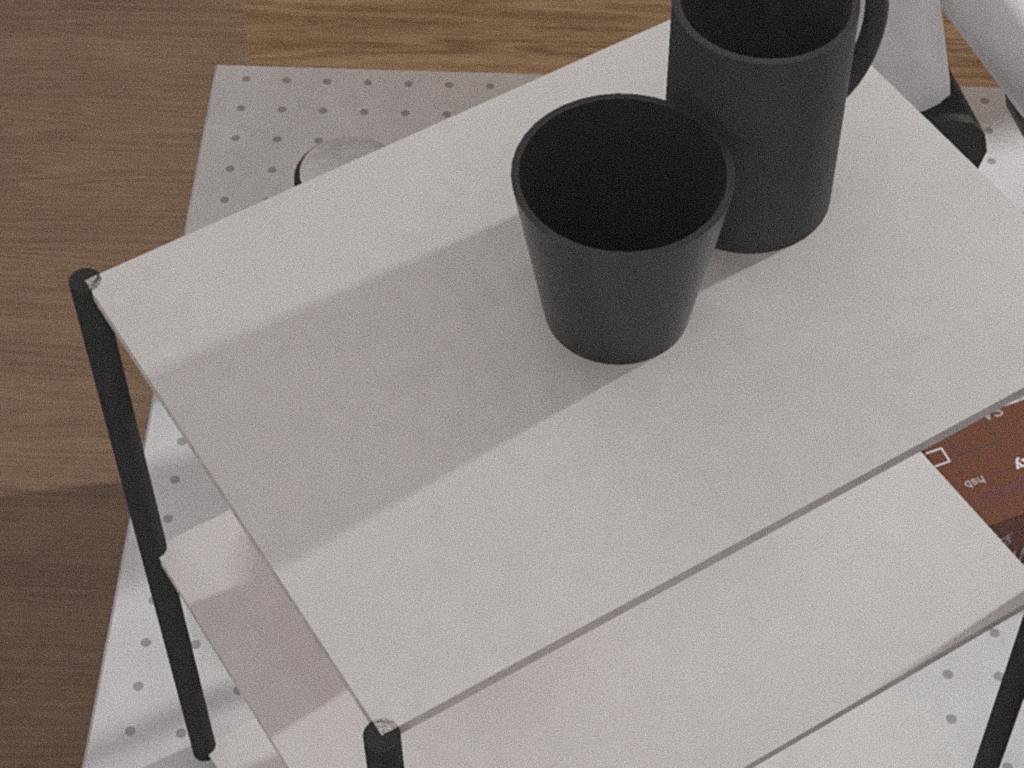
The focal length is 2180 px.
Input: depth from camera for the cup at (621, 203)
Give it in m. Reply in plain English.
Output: Along the camera's viewing axis, the cup at (621, 203) is 0.886 m out.
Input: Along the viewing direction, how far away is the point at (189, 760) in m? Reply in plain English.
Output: The camera sees the point at (189, 760) at a depth of 1.222 m.
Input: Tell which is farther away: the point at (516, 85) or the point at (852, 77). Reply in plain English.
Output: In terms of distance to the camera, between the point at (516, 85) and the point at (852, 77) the larger belongs to the point at (516, 85).
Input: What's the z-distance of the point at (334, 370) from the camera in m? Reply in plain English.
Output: The distance between the lens and the point at (334, 370) is 0.872 m.
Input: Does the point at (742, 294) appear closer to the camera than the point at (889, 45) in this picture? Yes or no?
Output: Yes.
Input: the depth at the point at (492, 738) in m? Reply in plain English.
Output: The depth of the point at (492, 738) is 0.996 m.
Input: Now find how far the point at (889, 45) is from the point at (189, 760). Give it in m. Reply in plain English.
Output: The straight-line distance between the point at (189, 760) and the point at (889, 45) is 0.565 m.
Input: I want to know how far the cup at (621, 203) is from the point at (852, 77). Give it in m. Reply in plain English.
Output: Taking depth into account, the cup at (621, 203) and the point at (852, 77) are 0.120 m apart.
